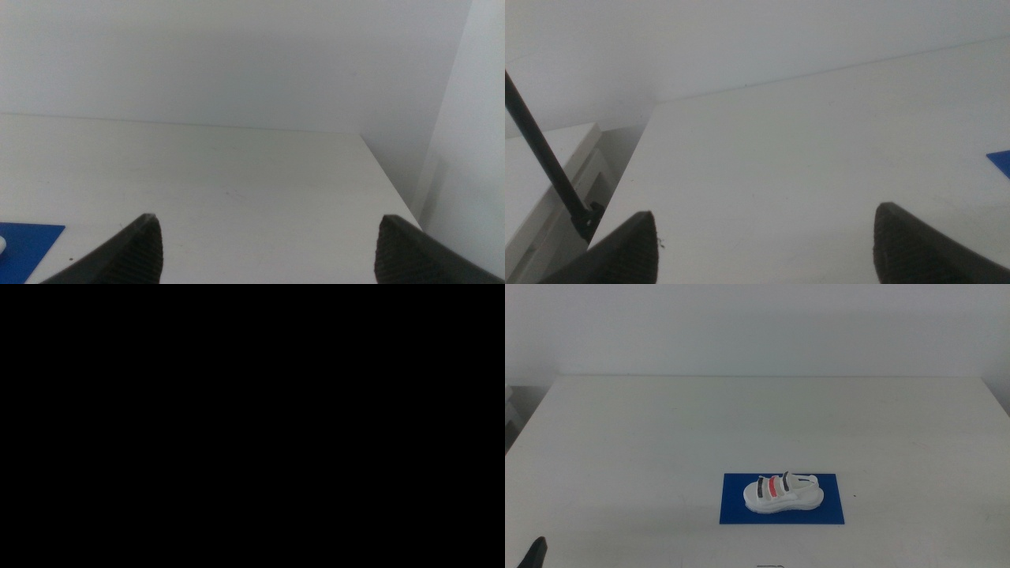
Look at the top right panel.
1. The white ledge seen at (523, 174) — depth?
501 mm.
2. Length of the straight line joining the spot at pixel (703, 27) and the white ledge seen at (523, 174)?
341 mm.
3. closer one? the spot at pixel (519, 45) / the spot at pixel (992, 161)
The spot at pixel (992, 161).
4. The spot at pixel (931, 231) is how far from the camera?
95 mm.
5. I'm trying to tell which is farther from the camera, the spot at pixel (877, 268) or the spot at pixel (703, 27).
The spot at pixel (703, 27).
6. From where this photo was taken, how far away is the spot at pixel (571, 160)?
512 mm.
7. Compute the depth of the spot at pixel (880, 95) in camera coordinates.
513 mm.
